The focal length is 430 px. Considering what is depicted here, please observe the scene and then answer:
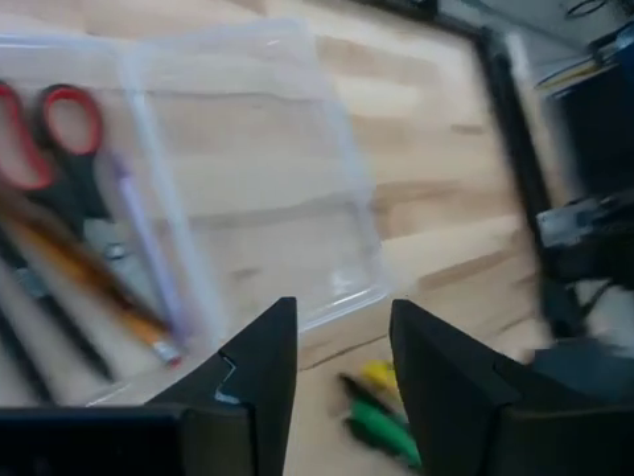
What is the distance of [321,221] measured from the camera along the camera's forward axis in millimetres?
379

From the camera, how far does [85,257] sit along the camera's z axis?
0.25 metres

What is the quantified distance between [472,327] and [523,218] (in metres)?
0.23

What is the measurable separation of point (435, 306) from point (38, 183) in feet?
1.21

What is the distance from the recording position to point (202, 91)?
332 millimetres

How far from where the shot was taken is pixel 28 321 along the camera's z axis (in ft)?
0.74

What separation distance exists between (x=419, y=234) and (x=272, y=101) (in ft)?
0.68

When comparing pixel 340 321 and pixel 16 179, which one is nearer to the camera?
pixel 16 179

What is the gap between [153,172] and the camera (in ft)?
0.96

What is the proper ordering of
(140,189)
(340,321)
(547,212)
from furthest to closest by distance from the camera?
1. (547,212)
2. (340,321)
3. (140,189)

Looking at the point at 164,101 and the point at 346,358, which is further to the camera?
the point at 346,358

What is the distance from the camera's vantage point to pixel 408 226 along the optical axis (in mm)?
455

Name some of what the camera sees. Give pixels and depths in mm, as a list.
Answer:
- orange pencil (53, 251): 241 mm

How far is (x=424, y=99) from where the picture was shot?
1.751 feet

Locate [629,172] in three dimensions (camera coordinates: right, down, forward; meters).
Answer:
(0.622, -0.130, 0.862)

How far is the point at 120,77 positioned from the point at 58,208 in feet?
0.35

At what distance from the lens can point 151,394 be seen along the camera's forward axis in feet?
0.84

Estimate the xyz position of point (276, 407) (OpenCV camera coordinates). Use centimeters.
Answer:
(-0.7, 3.0, 7.4)
